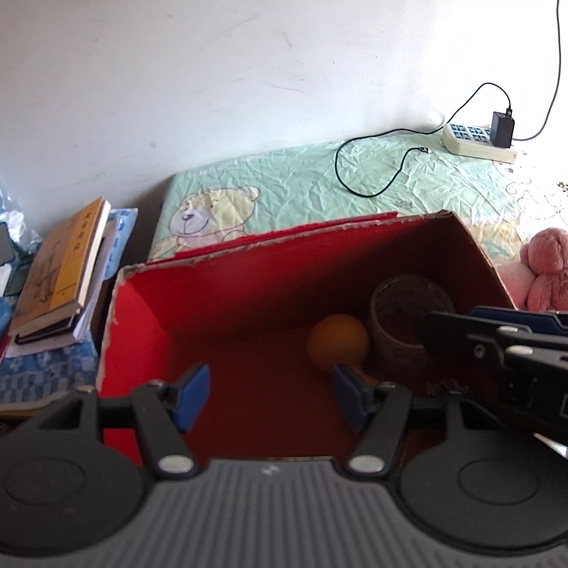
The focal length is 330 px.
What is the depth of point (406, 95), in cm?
52.7
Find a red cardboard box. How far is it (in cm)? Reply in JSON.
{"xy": [157, 314], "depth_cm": 29.9}
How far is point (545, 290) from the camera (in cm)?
22.4
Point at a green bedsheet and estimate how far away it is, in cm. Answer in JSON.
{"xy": [306, 174], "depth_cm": 53.3}
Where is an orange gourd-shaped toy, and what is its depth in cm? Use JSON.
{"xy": [337, 341], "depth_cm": 26.8}
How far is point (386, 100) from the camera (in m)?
0.539
